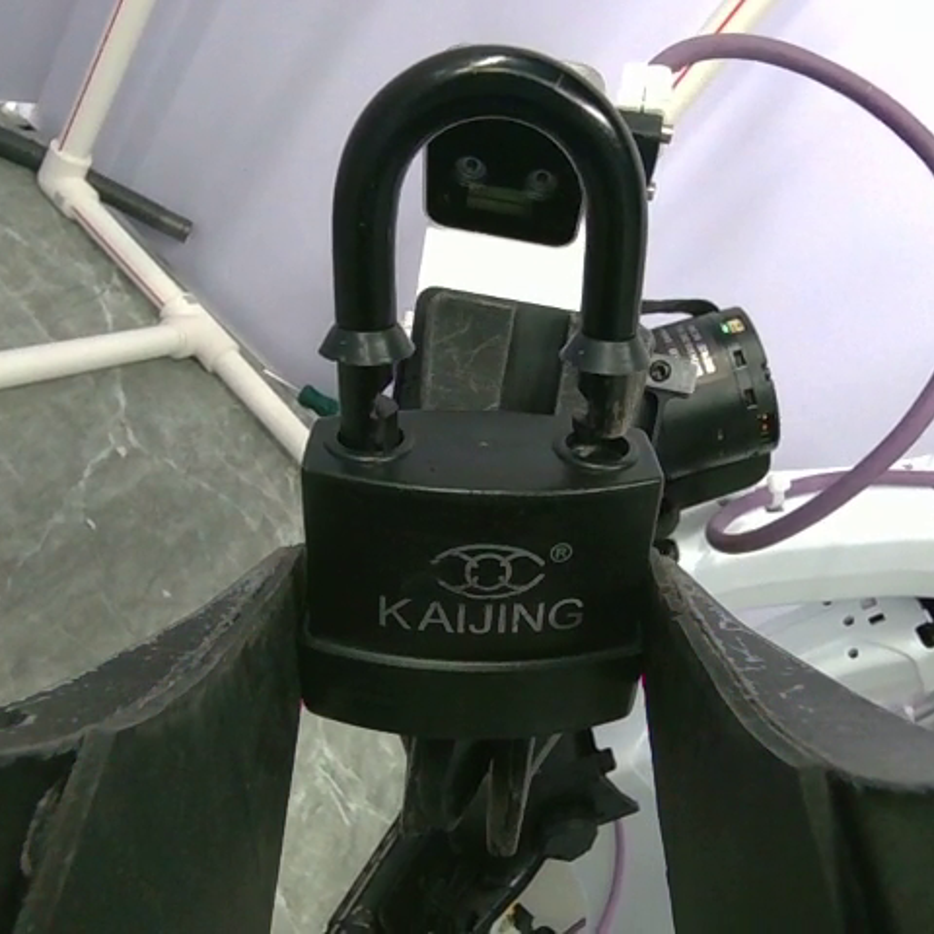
End to end, the black padlock spans about 9.5 centimeters.
The span of the black padlock from edge to edge is 4.2 centimeters.
The black padlock appears at a camera distance of 11.5 centimeters.
